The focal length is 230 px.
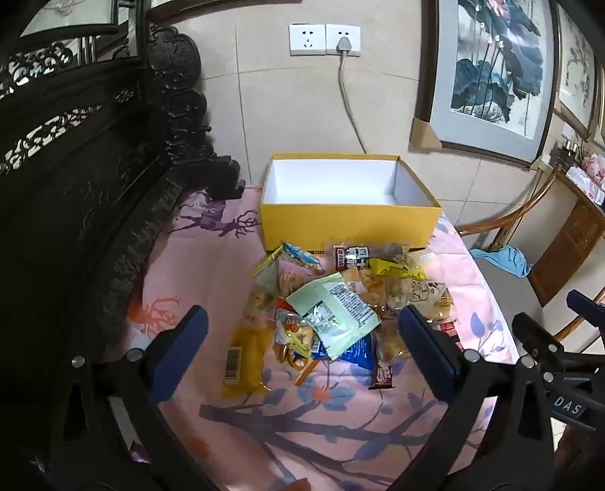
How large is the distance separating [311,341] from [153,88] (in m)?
0.615

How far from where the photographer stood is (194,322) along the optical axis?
0.092 metres

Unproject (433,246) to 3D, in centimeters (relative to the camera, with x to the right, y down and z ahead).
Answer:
(29.6, 1.2, 46.3)

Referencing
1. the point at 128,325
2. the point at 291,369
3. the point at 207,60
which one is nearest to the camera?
the point at 291,369

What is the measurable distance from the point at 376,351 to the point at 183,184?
0.583 m

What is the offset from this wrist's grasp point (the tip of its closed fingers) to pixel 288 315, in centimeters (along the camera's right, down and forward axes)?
(-1.7, 6.2, 16.2)

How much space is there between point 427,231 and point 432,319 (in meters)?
0.179

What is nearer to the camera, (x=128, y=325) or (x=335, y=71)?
(x=128, y=325)

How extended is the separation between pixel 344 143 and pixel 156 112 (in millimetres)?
509

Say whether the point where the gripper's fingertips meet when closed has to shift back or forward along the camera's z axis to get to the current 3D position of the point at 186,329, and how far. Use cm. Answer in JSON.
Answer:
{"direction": "back", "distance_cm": 4.6}

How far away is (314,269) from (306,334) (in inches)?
4.71

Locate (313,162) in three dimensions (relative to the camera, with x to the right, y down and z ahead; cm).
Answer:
(2.9, -19.4, 54.9)

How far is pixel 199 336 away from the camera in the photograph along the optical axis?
0.313 ft

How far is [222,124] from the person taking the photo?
0.545 metres

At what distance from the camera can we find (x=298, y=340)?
27.8 centimetres

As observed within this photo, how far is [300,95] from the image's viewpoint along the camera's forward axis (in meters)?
0.507

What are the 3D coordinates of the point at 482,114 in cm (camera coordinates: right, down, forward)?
(56.5, -39.6, 48.0)

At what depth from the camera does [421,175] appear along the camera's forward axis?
67.7 centimetres

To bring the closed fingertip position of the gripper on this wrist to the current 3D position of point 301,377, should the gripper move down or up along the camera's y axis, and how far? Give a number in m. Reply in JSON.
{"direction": "down", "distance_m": 0.150}

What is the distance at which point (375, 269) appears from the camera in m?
0.362

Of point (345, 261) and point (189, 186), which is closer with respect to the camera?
point (345, 261)

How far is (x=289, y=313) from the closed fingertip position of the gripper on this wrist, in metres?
0.175

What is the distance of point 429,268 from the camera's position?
1.374 ft

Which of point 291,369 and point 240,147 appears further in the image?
point 240,147

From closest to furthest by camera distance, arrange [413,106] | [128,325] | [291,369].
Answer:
[291,369], [128,325], [413,106]

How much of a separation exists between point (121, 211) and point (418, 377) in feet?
1.927

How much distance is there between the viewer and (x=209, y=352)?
306 millimetres
